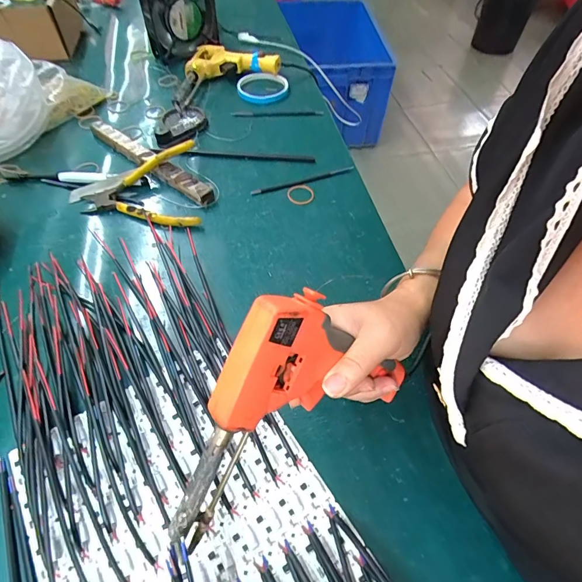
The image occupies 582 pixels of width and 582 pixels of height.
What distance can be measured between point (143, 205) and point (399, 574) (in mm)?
453

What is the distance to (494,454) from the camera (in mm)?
199

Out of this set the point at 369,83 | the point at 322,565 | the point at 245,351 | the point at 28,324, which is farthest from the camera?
the point at 369,83

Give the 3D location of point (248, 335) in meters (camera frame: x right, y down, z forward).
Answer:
(-0.026, 0.027, 0.235)

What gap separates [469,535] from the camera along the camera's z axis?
0.285 meters

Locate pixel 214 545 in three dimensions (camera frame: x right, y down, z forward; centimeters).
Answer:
(-5.5, 18.2, 27.9)

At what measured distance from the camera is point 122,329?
0.375 meters

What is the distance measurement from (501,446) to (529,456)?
0.016 metres

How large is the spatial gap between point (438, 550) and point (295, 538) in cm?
10.2

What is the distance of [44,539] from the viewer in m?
0.278

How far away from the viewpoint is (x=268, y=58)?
0.671 metres

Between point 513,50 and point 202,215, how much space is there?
2.649m

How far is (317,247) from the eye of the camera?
45.1 cm

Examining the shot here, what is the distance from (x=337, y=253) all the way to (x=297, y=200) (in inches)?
3.96

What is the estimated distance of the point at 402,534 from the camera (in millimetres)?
286

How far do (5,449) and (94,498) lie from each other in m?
0.088

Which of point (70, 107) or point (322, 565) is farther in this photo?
point (70, 107)

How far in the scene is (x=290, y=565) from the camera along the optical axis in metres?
0.274

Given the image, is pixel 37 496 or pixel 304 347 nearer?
pixel 304 347

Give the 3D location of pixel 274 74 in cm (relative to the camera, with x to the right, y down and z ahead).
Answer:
(-2.8, -37.5, 67.5)

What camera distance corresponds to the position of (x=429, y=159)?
5.835 feet

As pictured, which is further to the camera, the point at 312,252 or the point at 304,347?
the point at 312,252

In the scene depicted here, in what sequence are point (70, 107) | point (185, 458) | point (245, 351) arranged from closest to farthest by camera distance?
1. point (245, 351)
2. point (185, 458)
3. point (70, 107)
